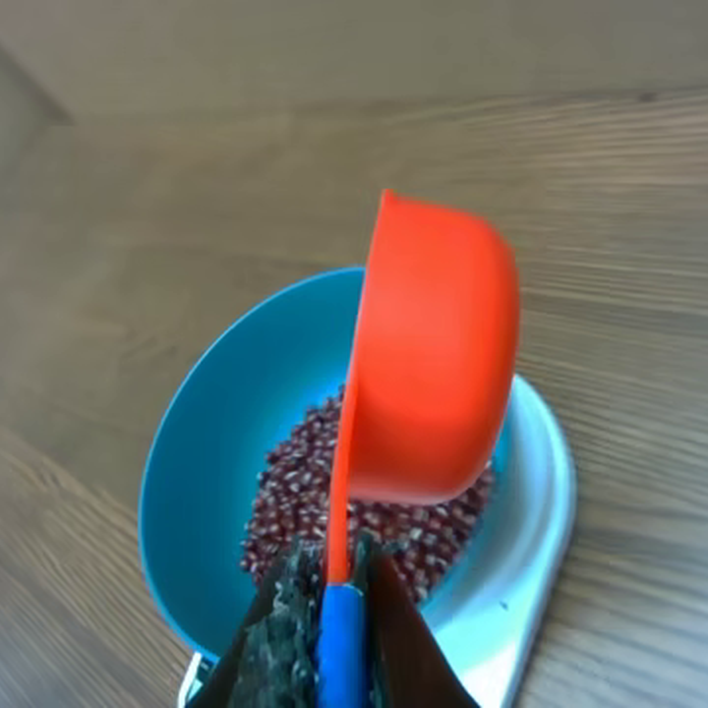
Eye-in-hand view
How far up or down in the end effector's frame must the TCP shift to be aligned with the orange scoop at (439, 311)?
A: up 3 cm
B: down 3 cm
A: up 3 cm
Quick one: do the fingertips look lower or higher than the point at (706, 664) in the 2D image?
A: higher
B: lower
A: higher
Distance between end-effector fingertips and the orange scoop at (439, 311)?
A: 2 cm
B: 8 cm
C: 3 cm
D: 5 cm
D: 5 cm
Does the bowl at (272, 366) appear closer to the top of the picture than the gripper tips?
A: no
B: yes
B: yes
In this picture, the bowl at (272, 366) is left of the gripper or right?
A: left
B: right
A: left
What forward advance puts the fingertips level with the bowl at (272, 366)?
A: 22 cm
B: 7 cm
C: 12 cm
A: 22 cm
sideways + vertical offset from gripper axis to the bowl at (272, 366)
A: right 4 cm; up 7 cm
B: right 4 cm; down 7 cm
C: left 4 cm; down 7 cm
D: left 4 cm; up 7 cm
C: left 4 cm; down 7 cm
